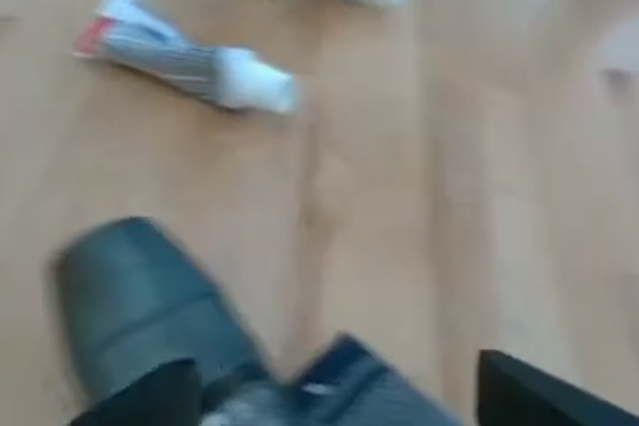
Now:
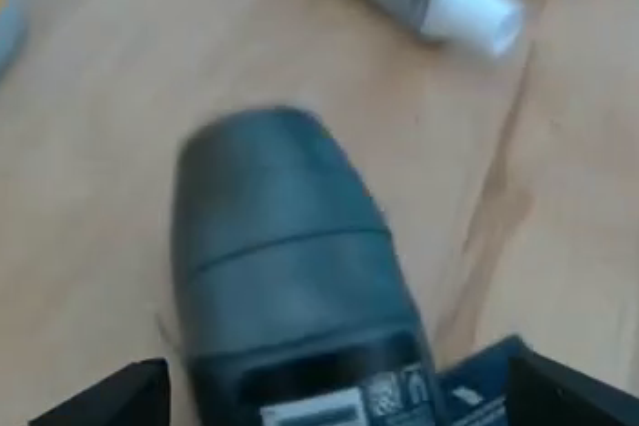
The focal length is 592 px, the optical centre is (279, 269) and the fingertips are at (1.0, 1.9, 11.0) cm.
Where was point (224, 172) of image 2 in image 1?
[89, 277]
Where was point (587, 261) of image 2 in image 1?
[388, 260]
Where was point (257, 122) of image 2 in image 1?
[106, 235]
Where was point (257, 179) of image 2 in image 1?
[114, 278]
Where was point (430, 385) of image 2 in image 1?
[279, 391]
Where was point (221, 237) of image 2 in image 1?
[100, 324]
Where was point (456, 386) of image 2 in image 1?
[306, 384]
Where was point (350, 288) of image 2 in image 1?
[200, 341]
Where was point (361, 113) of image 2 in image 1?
[187, 186]
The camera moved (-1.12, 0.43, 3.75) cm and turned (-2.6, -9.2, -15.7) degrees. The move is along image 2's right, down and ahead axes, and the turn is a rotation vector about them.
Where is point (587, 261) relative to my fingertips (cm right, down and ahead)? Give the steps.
Match in image 1: (388, 260)
Lens distortion: small
Without the rotation = (388, 260) rotated by (2.6, 9.2, 15.7) degrees = (491, 277)
Disparity in x = 491 - 587 = -96 px
Pixels from centre = 491 - 279 = 212 px
Depth = (focal length * move right - pixels from centre * move ahead) / disparity = (592 * (-1.12) - 212 * 3.75) / (-96) = (-663.04 - 795) / (-96) = -1458.04 / (-96) = 15.2 cm
Right of the camera = (x - centre x) * depth / focal length = (587 - 279) * 15.2 / 592 = 7.9 cm
Down from the camera = (y - centre y) * depth / focal length = (261 - 269) * 15.2 / 592 = -0.2 cm
From the fingertips = (right, down, depth) - fingertips = (7.9, -0.2, 15.2) - (1.0, 1.9, 11.0) = (6.9, -2.1, 4.2) cm
Would the fingertips close on that exact spot? no
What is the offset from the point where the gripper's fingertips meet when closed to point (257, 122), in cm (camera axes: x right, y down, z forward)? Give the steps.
Match in image 1: (106, 235)
Lens distortion: small
Without the rotation = (106, 235) rotated by (2.6, 9.2, 15.7) degrees = (222, 178)
Disparity in y = 178 - 122 = 56 px
Pixels from centre = 178 - 269 = -91 px
Depth = (focal length * move down - pixels from centre * move ahead) / disparity = (592 * 0.43 - (-91) * 3.75) / 56 = (254.56 - (-341.25)) / 56 = 595.81 / 56 = 10.6 cm
Right of the camera = (x - centre x) * depth / focal length = (257 - 279) * 10.6 / 592 = -0.4 cm
Down from the camera = (y - centre y) * depth / focal length = (122 - 269) * 10.6 / 592 = -2.6 cm
From the fingertips = (right, down, depth) - fingertips = (-0.4, -2.6, 10.6) - (1.0, 1.9, 11.0) = (-1.4, -4.5, -0.4) cm
Would the fingertips close on that exact spot? no
